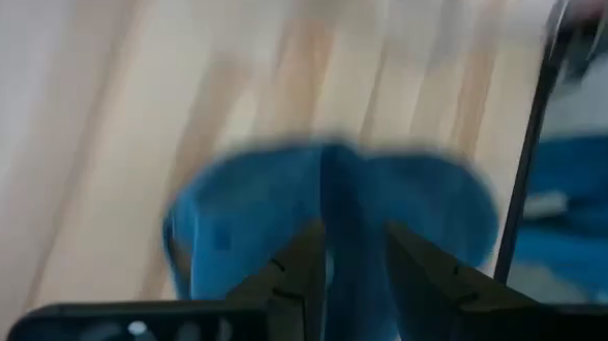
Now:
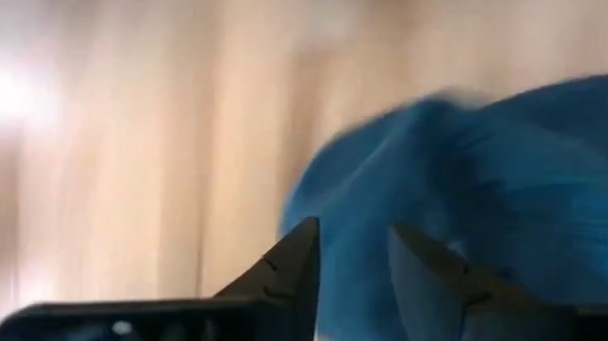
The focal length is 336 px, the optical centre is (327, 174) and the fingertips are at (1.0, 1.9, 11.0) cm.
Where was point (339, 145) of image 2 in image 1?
[245, 159]
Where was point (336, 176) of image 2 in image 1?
[236, 183]
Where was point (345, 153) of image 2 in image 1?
[250, 166]
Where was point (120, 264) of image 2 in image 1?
out of view
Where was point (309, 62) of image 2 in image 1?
[222, 79]
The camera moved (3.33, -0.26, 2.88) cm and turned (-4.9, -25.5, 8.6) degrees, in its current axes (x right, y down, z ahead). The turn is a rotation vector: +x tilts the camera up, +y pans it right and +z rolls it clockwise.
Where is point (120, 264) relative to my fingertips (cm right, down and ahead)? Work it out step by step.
In image 1: out of view, so can't triangulate
Estimated depth ≈ 24.3 cm
Right of the camera ≈ -15.2 cm
Down from the camera ≈ 6.5 cm
Offset = (right, down, depth) − fingertips = (-15.2, 6.5, 24.3) − (1.0, 1.9, 11.0) = (-16.2, 4.6, 13.3) cm
If I closed now, would that point be between the fingertips? no
